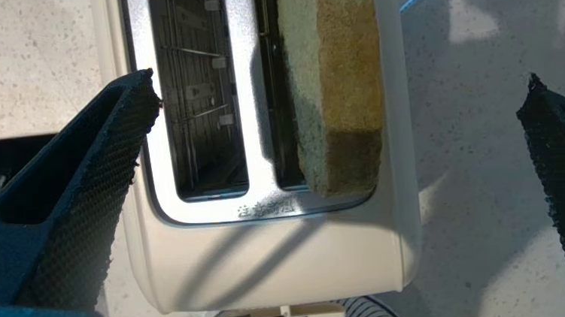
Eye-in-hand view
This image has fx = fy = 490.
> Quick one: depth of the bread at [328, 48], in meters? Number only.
0.125
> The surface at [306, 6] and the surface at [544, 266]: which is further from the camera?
surface at [544, 266]
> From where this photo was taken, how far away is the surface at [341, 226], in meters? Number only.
0.203
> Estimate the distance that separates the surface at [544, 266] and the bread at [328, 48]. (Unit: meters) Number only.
0.330
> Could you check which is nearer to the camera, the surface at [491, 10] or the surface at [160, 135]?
surface at [160, 135]
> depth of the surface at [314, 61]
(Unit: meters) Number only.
0.130
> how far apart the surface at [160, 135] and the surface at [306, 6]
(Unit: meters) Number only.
0.096
